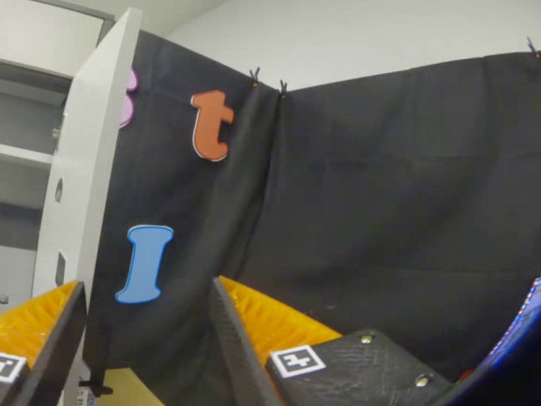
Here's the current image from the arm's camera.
Query: Camera-to-point (244,196) range, in millimeters? Answer in JSON.
Result: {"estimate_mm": 1005}
Query: Estimate the distance between the camera and point (265,20). Give it in millimeters. Answer in JSON.
Result: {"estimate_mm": 1894}
Query: Distance of point (230,250) from the lens, in millimeters? Answer in JSON.
Result: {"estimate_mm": 1000}
Query: In this photo, does point (103,106) lie less than 90 millimetres from the point the shot was taken from? Answer in JSON.
Result: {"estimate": false}
Query: which one is more distant point (3,229) or point (359,106)
Answer in JSON.
Result: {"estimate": "point (359,106)"}
Query: What is the distance between the camera and point (307,304), in millimeters? Answer in JSON.
Result: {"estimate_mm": 901}
